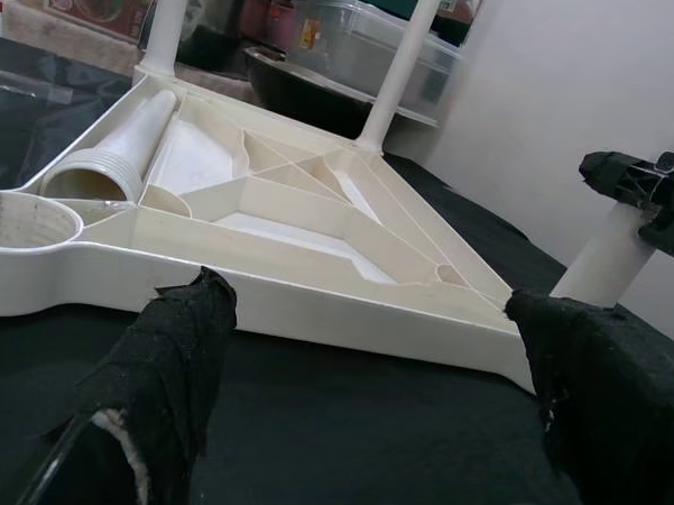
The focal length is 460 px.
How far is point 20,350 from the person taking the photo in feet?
0.520

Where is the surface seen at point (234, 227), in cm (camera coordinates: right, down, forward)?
(-7.0, -1.7, 31.1)

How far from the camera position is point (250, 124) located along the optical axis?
49.8cm

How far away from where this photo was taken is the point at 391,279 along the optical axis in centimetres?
32.3

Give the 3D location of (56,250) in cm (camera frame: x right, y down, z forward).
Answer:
(-10.2, -0.1, 16.4)

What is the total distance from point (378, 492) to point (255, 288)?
92 millimetres

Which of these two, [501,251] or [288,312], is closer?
[288,312]

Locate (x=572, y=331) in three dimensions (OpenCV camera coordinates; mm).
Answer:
(42, 14, 79)

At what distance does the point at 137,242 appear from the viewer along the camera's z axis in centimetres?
20.9

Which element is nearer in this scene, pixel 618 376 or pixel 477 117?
pixel 618 376

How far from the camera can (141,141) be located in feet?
0.996

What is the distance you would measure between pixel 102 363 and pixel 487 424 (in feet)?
0.670

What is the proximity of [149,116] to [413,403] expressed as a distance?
1.007ft

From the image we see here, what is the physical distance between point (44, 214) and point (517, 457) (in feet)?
0.758

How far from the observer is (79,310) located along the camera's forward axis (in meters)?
0.183

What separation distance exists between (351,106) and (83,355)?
0.599 metres

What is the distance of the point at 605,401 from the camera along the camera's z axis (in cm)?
7.0

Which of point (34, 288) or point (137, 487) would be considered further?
point (34, 288)

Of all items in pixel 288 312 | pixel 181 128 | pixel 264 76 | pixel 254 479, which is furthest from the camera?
pixel 264 76

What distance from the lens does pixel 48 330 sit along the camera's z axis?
0.170 m

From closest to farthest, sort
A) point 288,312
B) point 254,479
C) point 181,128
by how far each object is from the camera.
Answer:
point 254,479
point 288,312
point 181,128

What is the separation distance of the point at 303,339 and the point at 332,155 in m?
0.350

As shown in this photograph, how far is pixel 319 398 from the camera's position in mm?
194
